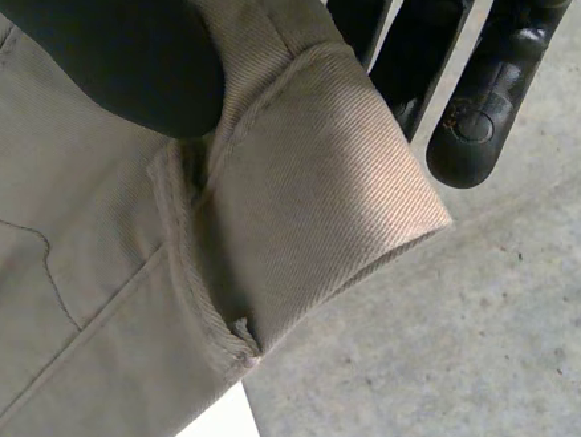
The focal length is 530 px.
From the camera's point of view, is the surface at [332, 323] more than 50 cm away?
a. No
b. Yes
b
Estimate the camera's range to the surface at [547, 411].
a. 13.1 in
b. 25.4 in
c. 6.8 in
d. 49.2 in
b
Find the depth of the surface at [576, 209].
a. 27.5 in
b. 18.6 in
a
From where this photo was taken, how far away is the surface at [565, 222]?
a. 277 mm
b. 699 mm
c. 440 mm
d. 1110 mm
b
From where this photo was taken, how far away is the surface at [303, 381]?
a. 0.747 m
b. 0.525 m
a
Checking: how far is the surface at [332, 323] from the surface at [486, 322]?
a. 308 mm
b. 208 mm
b
